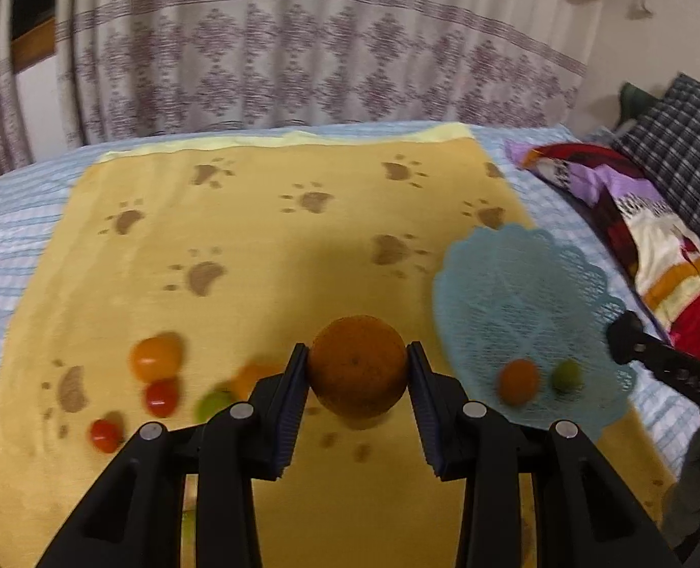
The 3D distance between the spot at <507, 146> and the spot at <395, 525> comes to 603 mm.
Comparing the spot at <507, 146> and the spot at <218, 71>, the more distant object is the spot at <218, 71>.
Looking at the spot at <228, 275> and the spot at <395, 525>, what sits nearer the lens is the spot at <395, 525>.
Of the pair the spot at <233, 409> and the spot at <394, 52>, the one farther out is the spot at <394, 52>.
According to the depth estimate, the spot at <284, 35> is 548 mm from the camera.
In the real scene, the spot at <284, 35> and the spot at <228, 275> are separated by 630 mm, point to point.
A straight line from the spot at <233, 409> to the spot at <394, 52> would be 812 mm long.
